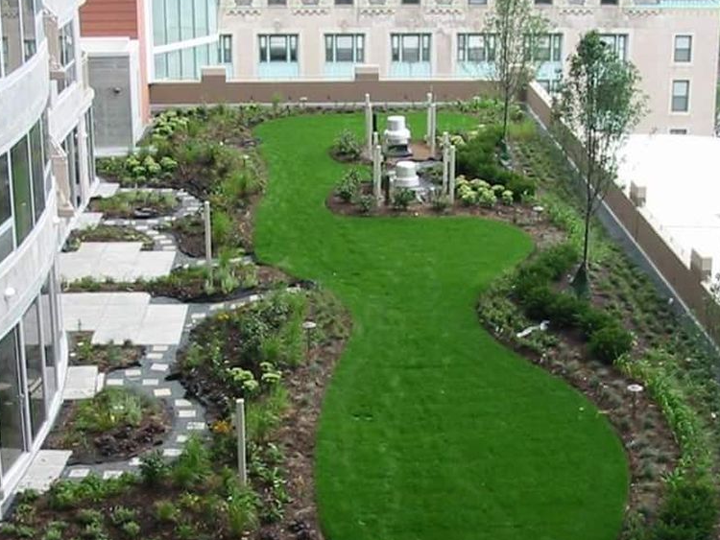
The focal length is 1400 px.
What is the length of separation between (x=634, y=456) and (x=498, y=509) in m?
2.55

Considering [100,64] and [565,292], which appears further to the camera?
[100,64]

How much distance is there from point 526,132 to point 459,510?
20.3m

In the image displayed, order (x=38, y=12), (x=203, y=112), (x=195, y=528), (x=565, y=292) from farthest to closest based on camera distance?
1. (x=203, y=112)
2. (x=565, y=292)
3. (x=38, y=12)
4. (x=195, y=528)

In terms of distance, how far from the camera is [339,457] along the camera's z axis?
770 inches

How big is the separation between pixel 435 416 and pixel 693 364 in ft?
15.0

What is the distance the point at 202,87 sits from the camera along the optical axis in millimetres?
40265

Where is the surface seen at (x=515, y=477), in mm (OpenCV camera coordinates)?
(2139, 2856, 19135)

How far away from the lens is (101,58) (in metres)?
35.7

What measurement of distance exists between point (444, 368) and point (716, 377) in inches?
170

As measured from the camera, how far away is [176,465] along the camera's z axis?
1848 cm

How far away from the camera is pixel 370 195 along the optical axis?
3142 centimetres

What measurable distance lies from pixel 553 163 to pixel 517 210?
11.3 ft

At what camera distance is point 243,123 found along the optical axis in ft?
127

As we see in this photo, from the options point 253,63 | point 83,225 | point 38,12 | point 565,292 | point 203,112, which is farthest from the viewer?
point 253,63

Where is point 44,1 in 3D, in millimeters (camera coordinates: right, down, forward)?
(-5908, -5015, 26740)

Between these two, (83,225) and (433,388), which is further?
(83,225)

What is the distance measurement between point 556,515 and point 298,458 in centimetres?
376

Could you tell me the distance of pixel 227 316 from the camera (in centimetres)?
2401

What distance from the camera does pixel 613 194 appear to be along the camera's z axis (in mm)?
32220

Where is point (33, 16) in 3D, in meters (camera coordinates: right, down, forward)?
(-4.42, -3.41, 19.29)

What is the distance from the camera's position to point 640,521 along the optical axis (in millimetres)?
17610

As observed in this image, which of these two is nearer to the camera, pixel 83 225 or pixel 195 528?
pixel 195 528
